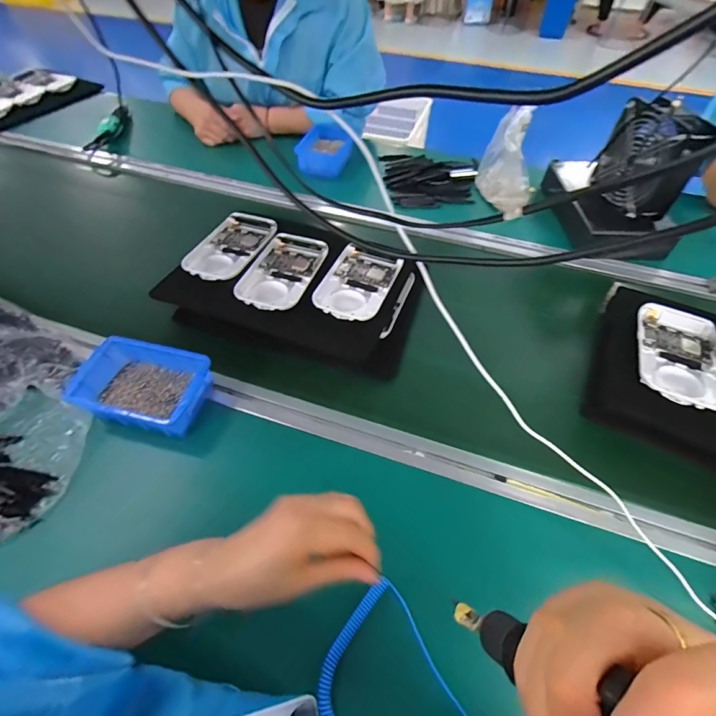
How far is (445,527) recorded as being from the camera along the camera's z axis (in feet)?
1.512

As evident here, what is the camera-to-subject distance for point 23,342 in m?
0.485

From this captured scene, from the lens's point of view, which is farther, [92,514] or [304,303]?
[304,303]

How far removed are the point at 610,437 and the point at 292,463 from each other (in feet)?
1.325

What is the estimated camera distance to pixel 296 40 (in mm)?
853

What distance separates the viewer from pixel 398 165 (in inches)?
34.75

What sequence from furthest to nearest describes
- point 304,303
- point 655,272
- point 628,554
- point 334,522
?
point 655,272 > point 304,303 > point 628,554 > point 334,522

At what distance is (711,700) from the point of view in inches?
3.99

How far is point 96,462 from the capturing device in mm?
451

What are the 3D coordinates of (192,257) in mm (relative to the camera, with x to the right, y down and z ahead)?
(-252, -152, 598)

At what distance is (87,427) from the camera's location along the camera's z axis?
47.3cm

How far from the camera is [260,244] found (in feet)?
2.061

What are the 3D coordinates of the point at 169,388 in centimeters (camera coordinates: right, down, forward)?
(-23.8, 3.9, 49.8)

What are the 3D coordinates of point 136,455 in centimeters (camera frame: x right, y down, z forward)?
(-26.0, 11.4, 46.1)

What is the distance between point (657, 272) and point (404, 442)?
21.09 inches

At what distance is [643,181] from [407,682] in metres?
0.752

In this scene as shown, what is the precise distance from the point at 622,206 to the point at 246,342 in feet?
2.096

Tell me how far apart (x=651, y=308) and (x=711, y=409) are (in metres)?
0.159

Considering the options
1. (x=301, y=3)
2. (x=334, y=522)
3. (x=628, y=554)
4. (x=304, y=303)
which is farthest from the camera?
(x=301, y=3)

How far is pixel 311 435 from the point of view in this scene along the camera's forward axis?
19.96 inches

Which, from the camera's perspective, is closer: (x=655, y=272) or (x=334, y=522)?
(x=334, y=522)

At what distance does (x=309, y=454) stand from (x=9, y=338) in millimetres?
386

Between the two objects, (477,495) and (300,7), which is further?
(300,7)
